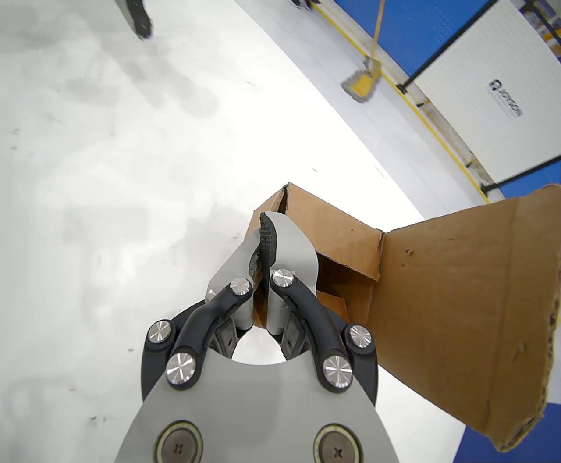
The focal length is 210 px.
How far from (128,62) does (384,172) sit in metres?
0.43

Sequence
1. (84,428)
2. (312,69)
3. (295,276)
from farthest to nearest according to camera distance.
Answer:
(312,69), (84,428), (295,276)

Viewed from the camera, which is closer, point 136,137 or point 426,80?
point 136,137

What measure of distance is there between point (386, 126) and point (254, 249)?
2131mm

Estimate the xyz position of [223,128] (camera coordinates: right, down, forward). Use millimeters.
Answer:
(-56, -137, 282)

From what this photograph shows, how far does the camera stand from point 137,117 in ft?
0.80

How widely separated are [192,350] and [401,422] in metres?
0.33

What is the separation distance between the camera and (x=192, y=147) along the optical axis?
0.26 metres

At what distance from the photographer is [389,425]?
0.23 m

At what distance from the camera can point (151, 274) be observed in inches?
7.89

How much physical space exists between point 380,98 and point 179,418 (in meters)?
2.45

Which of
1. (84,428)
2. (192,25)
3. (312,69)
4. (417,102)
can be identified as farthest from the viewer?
(417,102)

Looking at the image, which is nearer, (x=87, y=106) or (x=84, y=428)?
(x=84, y=428)

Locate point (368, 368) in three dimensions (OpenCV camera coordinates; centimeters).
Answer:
(3.4, 4.5, 6.5)

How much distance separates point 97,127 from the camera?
0.22m

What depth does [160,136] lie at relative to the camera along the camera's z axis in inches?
9.72

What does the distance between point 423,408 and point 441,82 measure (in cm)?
283.1

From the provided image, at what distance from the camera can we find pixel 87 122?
222 millimetres

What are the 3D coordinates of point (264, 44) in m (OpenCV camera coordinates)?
(0.001, -0.352, 0.377)

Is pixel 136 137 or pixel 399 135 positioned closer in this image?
pixel 136 137

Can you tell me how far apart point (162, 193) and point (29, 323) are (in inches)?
6.04

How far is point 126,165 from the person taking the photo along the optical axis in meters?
0.22

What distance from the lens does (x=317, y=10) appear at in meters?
1.96
